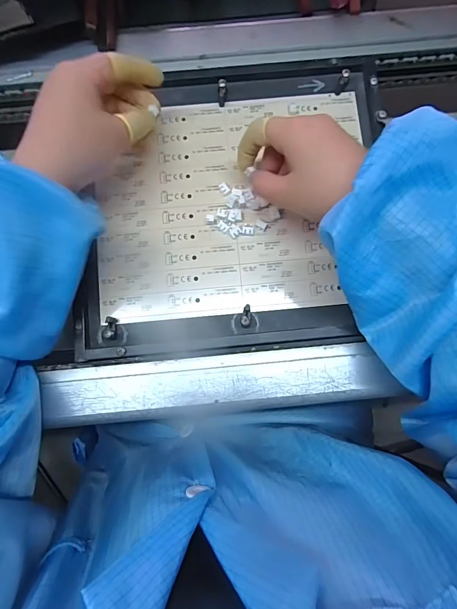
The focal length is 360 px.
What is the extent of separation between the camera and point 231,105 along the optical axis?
1.170 ft

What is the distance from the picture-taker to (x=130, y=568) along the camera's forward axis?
0.669ft

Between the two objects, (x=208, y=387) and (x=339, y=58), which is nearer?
(x=208, y=387)

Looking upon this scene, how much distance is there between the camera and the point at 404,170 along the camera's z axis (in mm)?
216

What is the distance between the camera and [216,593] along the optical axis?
207 mm

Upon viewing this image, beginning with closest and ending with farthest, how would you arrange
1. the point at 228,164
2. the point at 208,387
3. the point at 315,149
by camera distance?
the point at 315,149, the point at 208,387, the point at 228,164

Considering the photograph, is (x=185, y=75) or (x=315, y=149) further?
(x=185, y=75)

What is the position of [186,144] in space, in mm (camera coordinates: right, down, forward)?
(-41, -157, 349)

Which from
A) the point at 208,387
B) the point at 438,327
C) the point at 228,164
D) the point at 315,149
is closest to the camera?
the point at 438,327

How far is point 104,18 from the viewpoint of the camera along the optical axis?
34.1 centimetres

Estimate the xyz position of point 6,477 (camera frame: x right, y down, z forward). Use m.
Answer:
(-0.166, 0.130, 0.268)

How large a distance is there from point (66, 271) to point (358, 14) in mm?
379

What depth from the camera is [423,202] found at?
0.768 feet

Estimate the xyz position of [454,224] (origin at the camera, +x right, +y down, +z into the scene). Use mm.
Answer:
(150, -53, 236)

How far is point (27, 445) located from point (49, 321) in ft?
0.33

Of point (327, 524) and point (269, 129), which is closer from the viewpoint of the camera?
point (327, 524)

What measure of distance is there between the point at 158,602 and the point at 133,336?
0.20m

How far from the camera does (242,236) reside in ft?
1.10

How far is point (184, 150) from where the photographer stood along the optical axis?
0.35 m

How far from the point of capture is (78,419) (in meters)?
0.31

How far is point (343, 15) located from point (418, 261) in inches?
11.23

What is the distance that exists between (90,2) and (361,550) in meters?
0.49

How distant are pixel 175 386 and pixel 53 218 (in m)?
0.16
